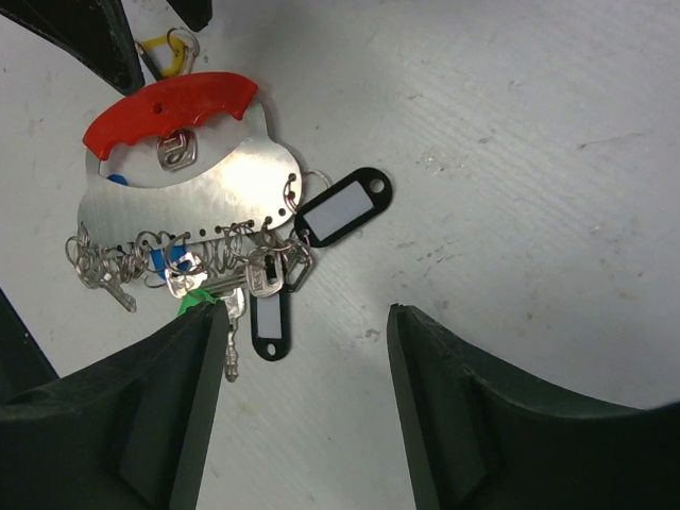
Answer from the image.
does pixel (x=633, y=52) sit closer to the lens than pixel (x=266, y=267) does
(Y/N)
Y.

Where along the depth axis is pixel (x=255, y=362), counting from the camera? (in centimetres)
23.5 cm.

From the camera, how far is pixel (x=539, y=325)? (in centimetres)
18.5 cm.

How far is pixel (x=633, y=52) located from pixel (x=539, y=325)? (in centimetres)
10.7 cm.

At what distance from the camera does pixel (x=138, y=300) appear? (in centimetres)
26.6 cm.

